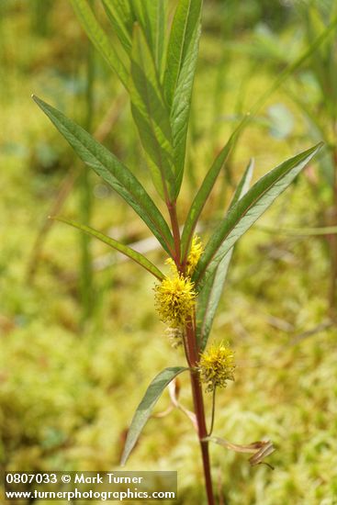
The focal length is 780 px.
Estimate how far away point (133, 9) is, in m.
0.314
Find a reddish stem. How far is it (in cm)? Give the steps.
Position in the image: (174, 230)
Endpoints: (172, 202), (179, 269)
Size in pixels = √((179 - 172)² + (269 - 202)²) = 67 px
Actual size ≈ 2.9 cm
Depth = focal length · actual size / size in pixels = 780 · 2.9 / 67 = 33.8 cm
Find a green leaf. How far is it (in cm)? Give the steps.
Position in the image: (217, 277)
Endpoints: (200, 351), (252, 160)
Size in pixels = √((252 - 200)² + (351 - 160)²) = 198 px
Actual size ≈ 9.4 cm
Depth = focal length · actual size / size in pixels = 780 · 9.4 / 198 = 37.0 cm
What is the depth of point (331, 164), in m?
0.533
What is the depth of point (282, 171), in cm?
32.4
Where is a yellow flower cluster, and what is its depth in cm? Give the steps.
Position in the image: (178, 291)
Endpoints: (175, 339), (195, 236)
Size in pixels = √((195 - 175)² + (339 - 236)²) = 105 px
Actual size ≈ 4.4 cm
Depth = focal length · actual size / size in pixels = 780 · 4.4 / 105 = 32.7 cm
